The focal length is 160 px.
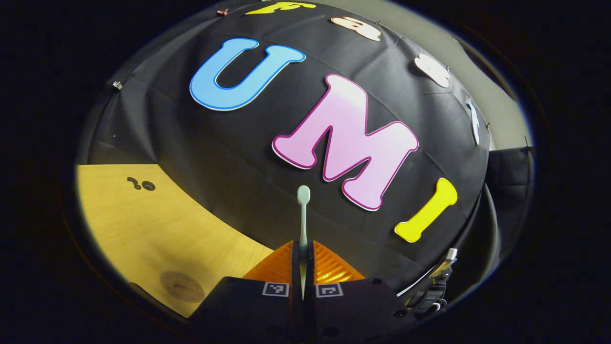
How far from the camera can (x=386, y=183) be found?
0.397 m

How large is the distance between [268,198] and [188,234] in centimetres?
26.4

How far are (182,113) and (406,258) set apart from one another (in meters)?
1.057

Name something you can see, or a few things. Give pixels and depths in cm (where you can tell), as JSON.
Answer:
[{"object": "desktop", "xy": [157, 224]}, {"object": "pale green plastic toothbrush", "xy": [303, 215]}, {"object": "round brownish coaster", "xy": [182, 287]}, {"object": "black cloth wall", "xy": [229, 138], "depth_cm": 36.1}, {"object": "cable", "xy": [495, 229]}]

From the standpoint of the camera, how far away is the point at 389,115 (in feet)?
1.196

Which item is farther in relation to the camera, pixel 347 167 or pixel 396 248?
pixel 396 248

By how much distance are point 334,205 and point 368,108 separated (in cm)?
32.0

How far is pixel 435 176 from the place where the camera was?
39.7cm

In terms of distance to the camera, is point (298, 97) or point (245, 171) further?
point (245, 171)

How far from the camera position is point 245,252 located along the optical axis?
371mm

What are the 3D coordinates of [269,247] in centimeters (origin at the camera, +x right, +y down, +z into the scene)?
(-12.0, 27.9, 46.1)

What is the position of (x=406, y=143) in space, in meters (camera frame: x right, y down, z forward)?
(0.306, -0.110, 0.379)

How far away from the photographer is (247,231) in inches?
17.63

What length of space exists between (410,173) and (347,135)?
0.247 meters

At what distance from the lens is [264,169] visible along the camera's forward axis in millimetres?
385

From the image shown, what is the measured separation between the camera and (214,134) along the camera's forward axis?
1.176 feet

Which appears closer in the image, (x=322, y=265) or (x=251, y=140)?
(x=322, y=265)

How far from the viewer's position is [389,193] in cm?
40.5
